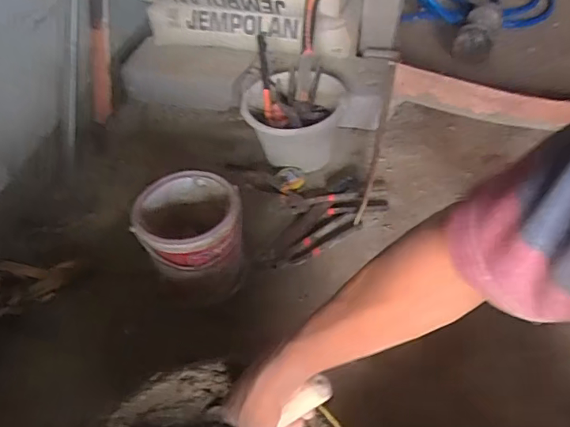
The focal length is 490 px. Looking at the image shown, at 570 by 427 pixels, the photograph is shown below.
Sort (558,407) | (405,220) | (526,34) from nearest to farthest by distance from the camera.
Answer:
(558,407) < (405,220) < (526,34)

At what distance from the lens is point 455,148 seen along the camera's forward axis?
1164 millimetres

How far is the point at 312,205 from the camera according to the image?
1050mm

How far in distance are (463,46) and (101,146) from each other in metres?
0.974

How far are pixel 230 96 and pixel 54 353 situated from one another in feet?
2.424

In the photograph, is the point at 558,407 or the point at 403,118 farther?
the point at 403,118

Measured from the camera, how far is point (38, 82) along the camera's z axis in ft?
3.604

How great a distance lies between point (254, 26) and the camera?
1268 millimetres

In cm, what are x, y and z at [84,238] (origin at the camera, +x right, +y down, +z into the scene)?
(-42.7, 5.6, 107.2)

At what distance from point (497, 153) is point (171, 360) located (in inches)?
33.60

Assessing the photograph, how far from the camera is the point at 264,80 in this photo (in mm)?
1128

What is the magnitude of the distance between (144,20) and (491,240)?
50.30 inches

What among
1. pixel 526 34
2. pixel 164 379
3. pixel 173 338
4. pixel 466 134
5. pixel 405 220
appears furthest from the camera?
pixel 526 34

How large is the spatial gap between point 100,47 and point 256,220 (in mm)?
537

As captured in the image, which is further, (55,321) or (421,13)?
(421,13)

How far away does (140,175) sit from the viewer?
121.6cm

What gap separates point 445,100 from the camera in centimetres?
112.8

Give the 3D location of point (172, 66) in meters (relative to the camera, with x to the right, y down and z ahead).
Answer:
(-0.300, -0.393, 1.366)

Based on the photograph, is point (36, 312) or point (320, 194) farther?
point (320, 194)

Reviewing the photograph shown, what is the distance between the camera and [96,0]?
1.112 m

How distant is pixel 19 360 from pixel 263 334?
41.1cm

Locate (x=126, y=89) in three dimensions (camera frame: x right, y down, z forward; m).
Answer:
(-0.419, -0.326, 1.349)

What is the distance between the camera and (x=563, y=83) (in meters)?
1.420
